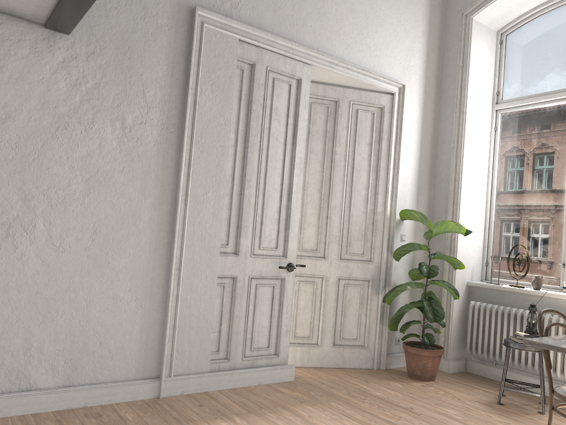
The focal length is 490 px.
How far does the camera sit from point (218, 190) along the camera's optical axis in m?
3.88

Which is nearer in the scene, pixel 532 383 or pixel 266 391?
pixel 266 391

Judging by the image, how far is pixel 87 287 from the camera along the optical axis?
3.32 meters

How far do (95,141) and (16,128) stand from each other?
0.48 meters

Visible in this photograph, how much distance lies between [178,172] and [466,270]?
3255mm

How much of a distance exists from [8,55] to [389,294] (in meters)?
3.73

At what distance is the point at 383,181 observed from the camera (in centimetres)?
501

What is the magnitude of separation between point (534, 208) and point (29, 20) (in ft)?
15.5

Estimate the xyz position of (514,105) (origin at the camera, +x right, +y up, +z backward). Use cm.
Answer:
(247, 118, -523)

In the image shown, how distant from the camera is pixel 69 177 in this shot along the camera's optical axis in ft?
10.6

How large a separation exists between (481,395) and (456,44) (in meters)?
3.60

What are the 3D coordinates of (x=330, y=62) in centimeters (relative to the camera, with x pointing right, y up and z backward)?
(44, 142, -453)

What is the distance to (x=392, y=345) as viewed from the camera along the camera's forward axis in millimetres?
5081

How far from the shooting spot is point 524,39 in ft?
17.2

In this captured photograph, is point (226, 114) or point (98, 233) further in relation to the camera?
point (226, 114)

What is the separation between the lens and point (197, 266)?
12.4 feet

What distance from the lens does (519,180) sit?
5.16 meters

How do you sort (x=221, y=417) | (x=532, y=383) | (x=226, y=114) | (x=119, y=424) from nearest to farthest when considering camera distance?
(x=119, y=424) → (x=221, y=417) → (x=226, y=114) → (x=532, y=383)

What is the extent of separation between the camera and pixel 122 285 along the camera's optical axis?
11.3ft

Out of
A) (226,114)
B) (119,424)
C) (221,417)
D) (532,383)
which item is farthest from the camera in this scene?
(532,383)

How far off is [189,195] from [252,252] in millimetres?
754

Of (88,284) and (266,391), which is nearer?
(88,284)

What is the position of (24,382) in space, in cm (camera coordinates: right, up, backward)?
(-163, -104, -310)
